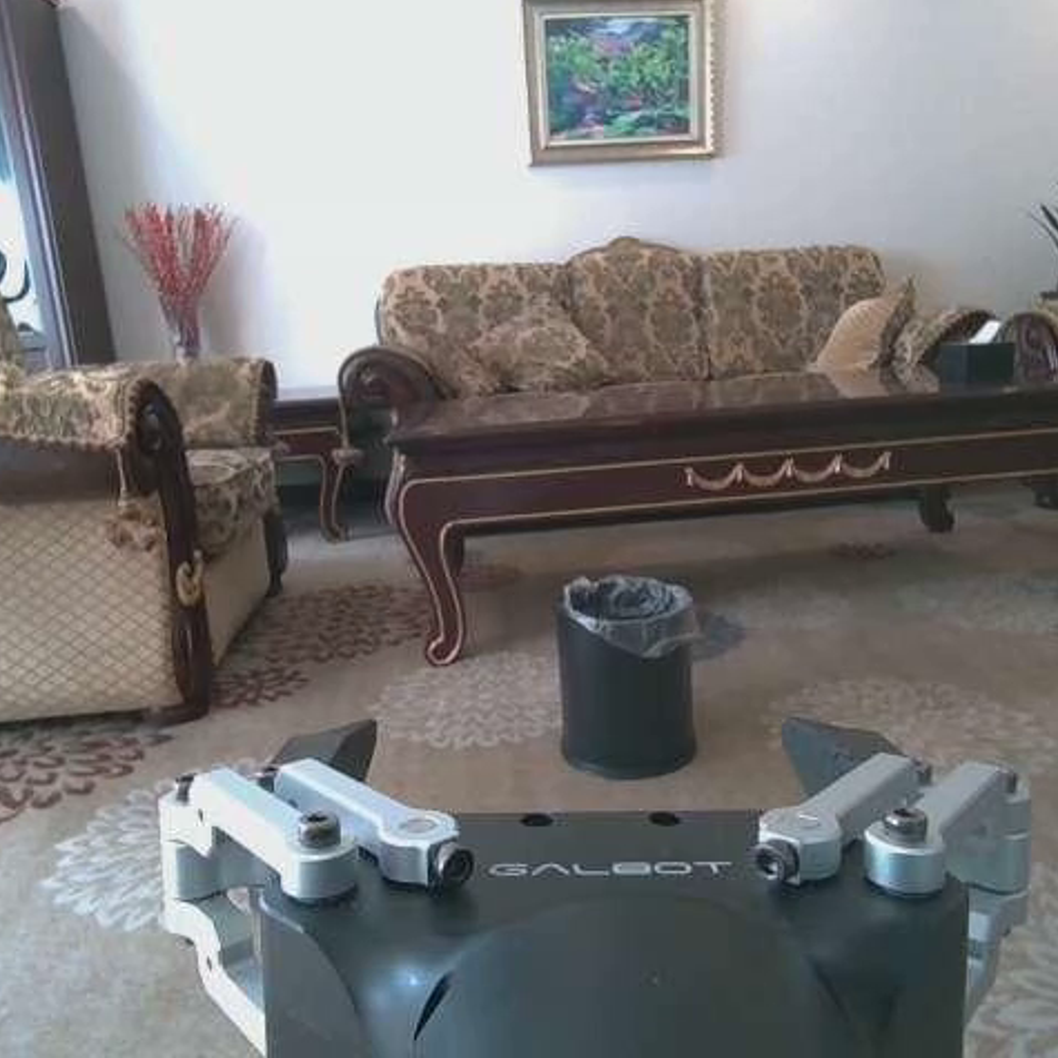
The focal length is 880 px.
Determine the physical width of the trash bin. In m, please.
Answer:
0.21
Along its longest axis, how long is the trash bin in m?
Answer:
0.34
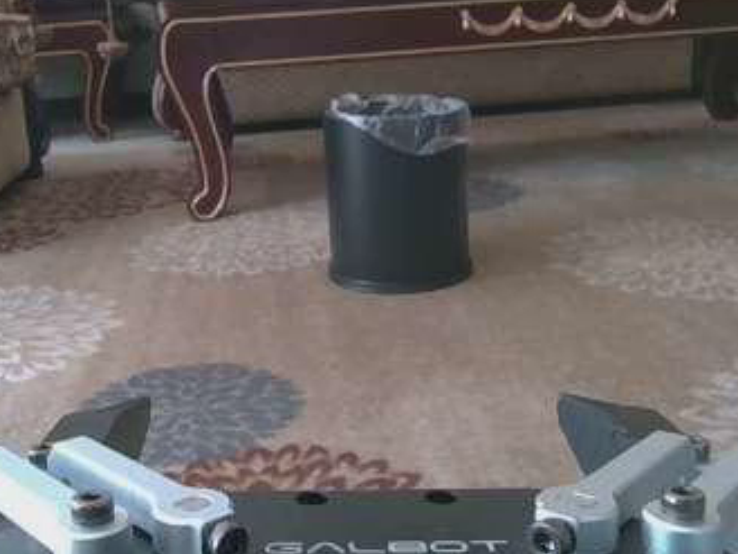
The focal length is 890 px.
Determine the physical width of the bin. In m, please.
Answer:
0.20
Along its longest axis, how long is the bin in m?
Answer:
0.30
